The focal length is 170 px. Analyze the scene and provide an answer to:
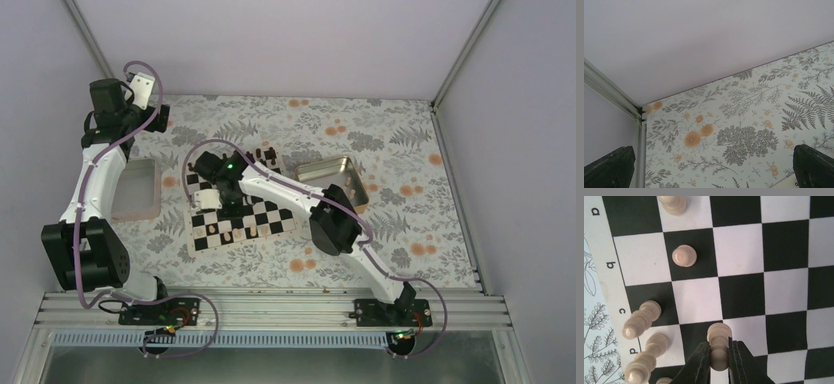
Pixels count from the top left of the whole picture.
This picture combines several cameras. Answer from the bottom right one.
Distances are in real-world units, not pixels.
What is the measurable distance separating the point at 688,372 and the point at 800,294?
117mm

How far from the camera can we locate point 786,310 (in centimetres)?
14.0

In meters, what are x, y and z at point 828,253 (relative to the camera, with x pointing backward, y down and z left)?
(-0.129, -0.029, -0.096)

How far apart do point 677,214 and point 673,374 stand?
0.137 m

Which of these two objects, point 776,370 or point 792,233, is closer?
point 792,233

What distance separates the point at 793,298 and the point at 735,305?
50mm

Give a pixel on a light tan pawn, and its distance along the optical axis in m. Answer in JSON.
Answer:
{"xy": [719, 343], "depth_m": 0.090}

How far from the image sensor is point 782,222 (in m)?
0.124

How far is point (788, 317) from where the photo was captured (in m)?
0.142

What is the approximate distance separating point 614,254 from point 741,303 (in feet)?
0.345

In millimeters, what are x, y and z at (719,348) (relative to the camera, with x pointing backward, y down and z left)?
(-85, 30, -5)

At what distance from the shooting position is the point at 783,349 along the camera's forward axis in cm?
14.9

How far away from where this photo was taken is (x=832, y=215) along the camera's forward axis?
0.401ft

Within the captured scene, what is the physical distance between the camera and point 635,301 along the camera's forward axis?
13.9 centimetres

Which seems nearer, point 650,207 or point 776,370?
point 650,207

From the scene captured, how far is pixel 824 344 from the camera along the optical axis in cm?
14.8

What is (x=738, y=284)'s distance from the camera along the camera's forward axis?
135 mm

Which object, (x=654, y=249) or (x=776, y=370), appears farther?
(x=776, y=370)
